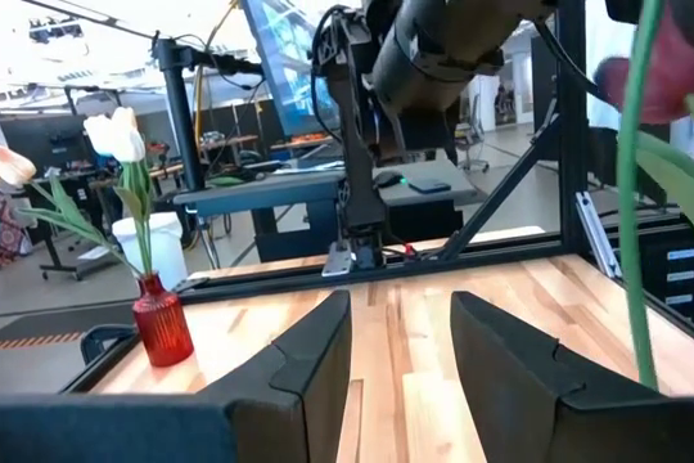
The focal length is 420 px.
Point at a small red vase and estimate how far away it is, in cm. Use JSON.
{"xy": [157, 308], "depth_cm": 54.8}
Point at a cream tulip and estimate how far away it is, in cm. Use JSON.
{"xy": [14, 167], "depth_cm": 45.1}
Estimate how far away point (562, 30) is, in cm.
61.9
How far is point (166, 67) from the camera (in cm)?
106.4
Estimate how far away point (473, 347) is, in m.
0.089
